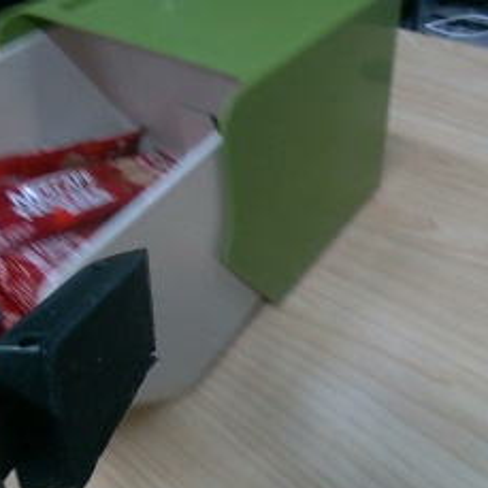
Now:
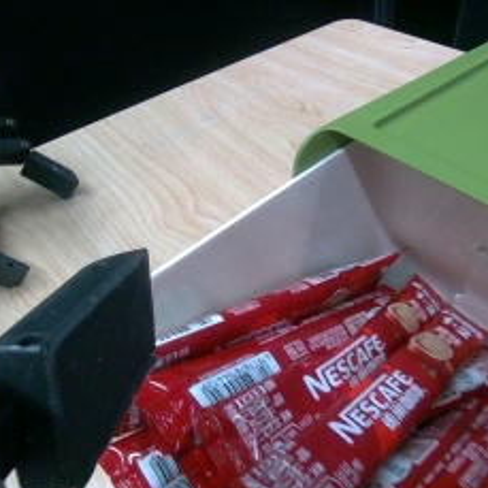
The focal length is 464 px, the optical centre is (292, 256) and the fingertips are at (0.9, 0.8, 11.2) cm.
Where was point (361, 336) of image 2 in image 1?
[72, 173]
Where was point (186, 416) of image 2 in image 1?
out of view
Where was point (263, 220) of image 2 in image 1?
out of view
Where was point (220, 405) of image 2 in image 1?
out of view
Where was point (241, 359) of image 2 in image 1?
out of view
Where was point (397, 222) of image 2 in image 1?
[127, 103]
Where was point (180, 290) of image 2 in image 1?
out of view
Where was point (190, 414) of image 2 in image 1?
out of view
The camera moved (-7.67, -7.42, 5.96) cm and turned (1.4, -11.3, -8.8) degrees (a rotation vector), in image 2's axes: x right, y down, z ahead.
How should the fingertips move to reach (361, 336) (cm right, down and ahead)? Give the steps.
Match in image 1: (72, 173)
Lens distortion: small
Without the rotation = (72, 173) rotated by (-1.4, 11.3, 8.8) degrees = (189, 166)
Disparity in x = 189 - 361 = -172 px
Pixels from centre = 189 - 292 = -103 px
Depth = (focal length × move right - pixels from centre × move ahead) / disparity = (464 × (-7.67) - (-103) × 5.96) / (-172) = (-3558.88 - (-613.88)) / (-172) = -2945 / (-172) = 17.1 cm
Right of the camera = (x - centre x) × depth / focal length = (361 - 292) × 17.1 / 464 = 2.5 cm
Down from the camera = (y - centre y) × depth / focal length = (336 - 256) × 17.1 / 464 = 2.9 cm
Offset = (right, down, depth) - fingertips = (2.5, 2.9, 17.1) - (0.9, 0.8, 11.2) = (1.6, 2.1, 5.9) cm
Would the fingertips close on that exact spot? no
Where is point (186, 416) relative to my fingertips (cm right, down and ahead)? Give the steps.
Match in image 1: out of view, so can't triangulate
Depth by eye ≈ 13.1 cm
Right of the camera = (x - centre x) × depth / focal length = (186 - 292) × 13.1 / 464 = -3.0 cm
Down from the camera = (y - centre y) × depth / focal length = (416 - 256) × 13.1 / 464 = 4.5 cm
Offset = (right, down, depth) - fingertips = (-3.0, 4.5, 13.1) - (0.9, 0.8, 11.2) = (-3.9, 3.7, 1.9) cm
Would the fingertips close on that exact spot? no
